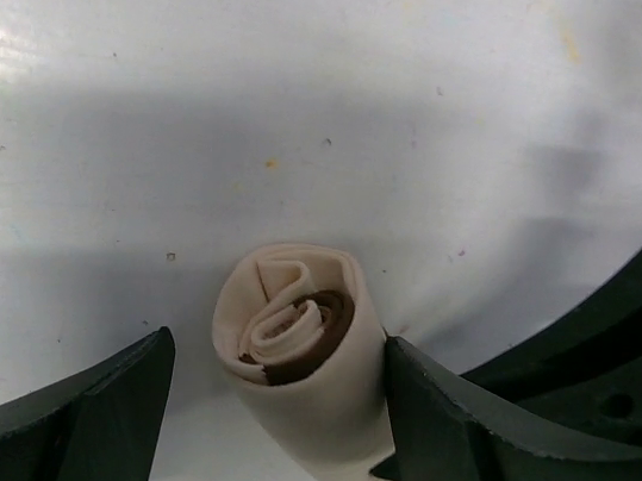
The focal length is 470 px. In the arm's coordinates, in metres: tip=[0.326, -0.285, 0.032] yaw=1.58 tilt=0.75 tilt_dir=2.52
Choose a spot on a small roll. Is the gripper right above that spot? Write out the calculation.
Small roll: pixel (299, 336)
Where the gripper would land: (277, 344)
Error right in the image ≈ 0.001 m
Error up in the image ≈ 0.007 m
Image right, in the arm's axes = (cos(yaw), sin(yaw)) = (cos(1.58), sin(1.58)) = (-0.009, 1.000)
Image up, in the arm's axes = (-sin(yaw), cos(yaw)) = (-1.000, -0.009)
Move = error right × image right + error up × image up = 0.001 × (-0.009, 1.000) + 0.007 × (-1.000, -0.009) = (-0.007, 0.001) m
New position = tip + move = (0.326, -0.285) + (-0.007, 0.001) = (0.319, -0.284) m
Length of the move = √((-0.007)² + 0.001²) = 0.007 m
Lined up (within 0.02 m)? 0.007 < 0.02, so yes
